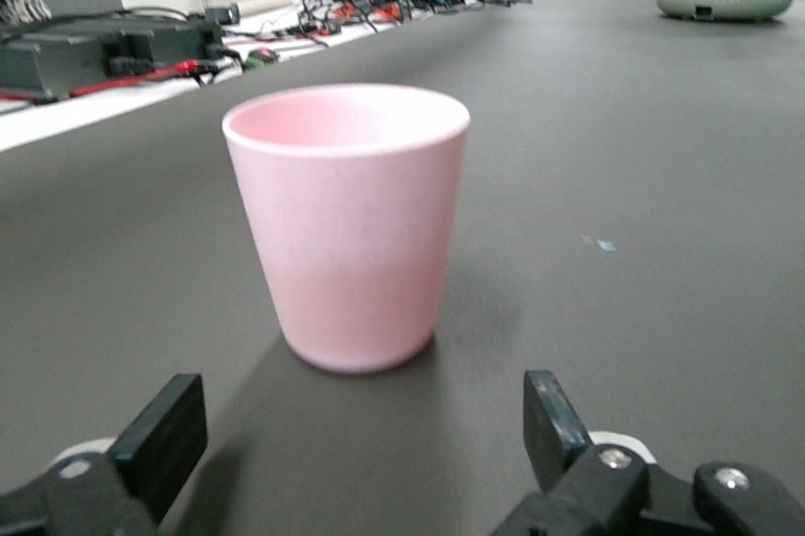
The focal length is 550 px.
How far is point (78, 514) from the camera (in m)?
0.088
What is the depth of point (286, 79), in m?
0.623
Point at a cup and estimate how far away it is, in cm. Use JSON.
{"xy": [351, 224], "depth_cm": 15.3}
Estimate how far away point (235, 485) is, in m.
0.146
